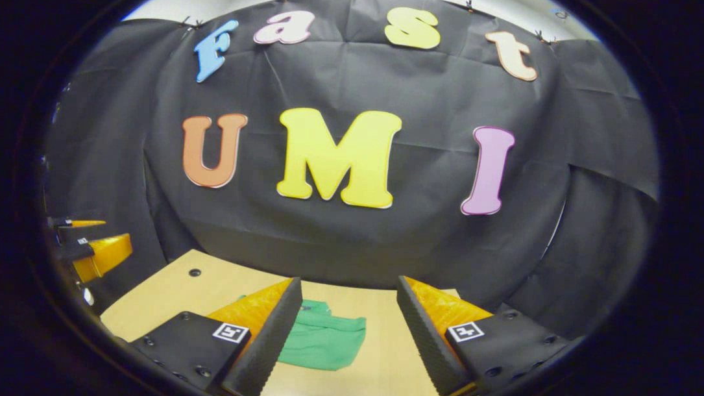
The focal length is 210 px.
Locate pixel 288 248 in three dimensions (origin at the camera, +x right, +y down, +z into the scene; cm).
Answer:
(-21.3, 19.4, 66.5)

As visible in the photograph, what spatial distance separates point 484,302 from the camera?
67.4cm

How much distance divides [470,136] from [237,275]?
3.126 feet

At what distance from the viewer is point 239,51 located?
501mm

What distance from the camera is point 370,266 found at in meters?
0.665

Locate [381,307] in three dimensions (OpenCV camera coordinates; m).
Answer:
(0.098, 0.410, 0.600)

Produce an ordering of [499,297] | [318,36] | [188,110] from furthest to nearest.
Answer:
1. [499,297]
2. [188,110]
3. [318,36]

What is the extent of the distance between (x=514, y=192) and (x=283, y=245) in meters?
0.804

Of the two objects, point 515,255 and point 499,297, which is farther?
point 499,297

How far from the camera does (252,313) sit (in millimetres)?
87

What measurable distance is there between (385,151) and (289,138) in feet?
0.934

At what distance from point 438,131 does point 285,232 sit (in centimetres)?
58.8

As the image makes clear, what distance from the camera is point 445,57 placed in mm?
474

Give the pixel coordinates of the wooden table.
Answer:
[171,292]

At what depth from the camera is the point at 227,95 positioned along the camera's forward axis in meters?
0.549

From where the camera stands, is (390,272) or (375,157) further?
(390,272)

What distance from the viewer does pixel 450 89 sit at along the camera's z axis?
1.641 feet

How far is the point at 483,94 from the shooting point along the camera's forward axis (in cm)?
48.6
